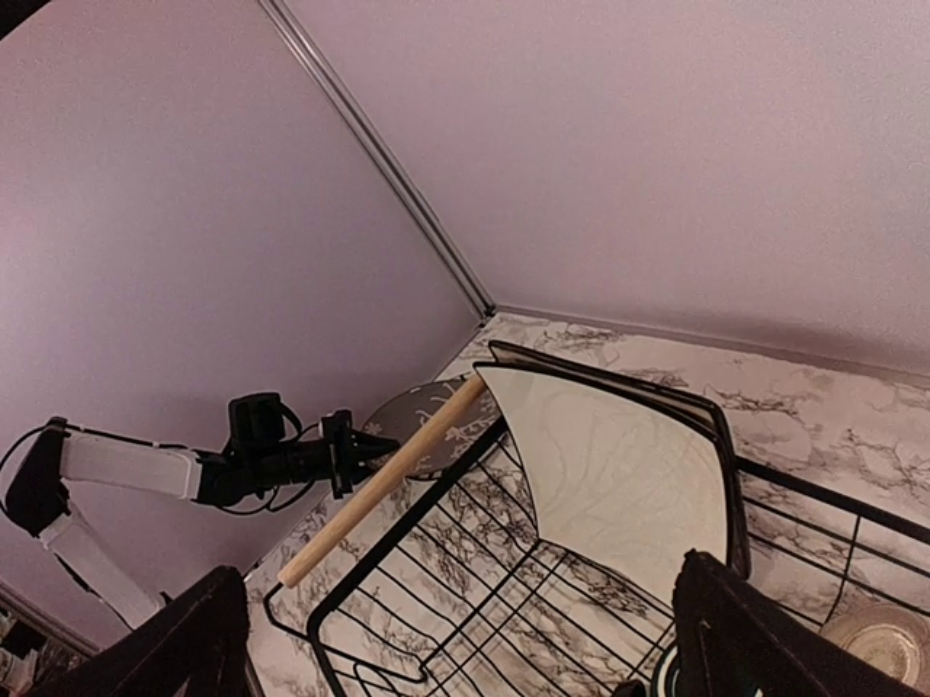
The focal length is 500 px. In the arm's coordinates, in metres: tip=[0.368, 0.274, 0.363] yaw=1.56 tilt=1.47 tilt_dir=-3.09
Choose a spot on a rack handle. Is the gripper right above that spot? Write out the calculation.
Rack handle: at (467, 395)
Spot straight below the gripper: below the image
Error right in the image ≈ -0.078 m
Error up in the image ≈ 0.291 m
Image right, in the arm's axes = (cos(yaw), sin(yaw)) = (cos(1.56), sin(1.56)) = (0.011, 1.000)
Image up, in the arm's axes = (-sin(yaw), cos(yaw)) = (-1.000, 0.011)
Move = error right × image right + error up × image up = -0.078 × (0.011, 1.000) + 0.291 × (-1.000, 0.011) = (-0.292, -0.075) m
Goal = tip + move = (0.368, 0.274) + (-0.292, -0.075) = (0.076, 0.199) m
Distance to move = √((-0.292)² + (-0.075)²) = 0.301 m
Lined up (within 0.02 m)? 0.301 ≥ 0.02, so no
